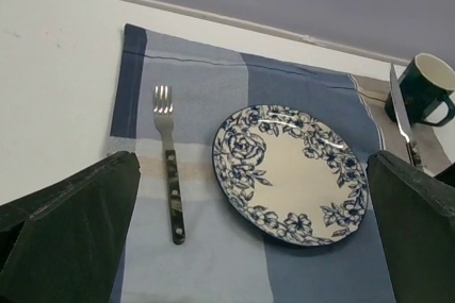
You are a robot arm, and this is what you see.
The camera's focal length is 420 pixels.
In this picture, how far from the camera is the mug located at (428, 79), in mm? 640
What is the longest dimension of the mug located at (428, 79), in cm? 11.8
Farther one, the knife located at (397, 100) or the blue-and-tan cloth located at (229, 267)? knife
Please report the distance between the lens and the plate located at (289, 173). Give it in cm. 54.5
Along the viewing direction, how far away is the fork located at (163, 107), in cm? 54.2
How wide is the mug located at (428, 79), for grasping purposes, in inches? 3.1
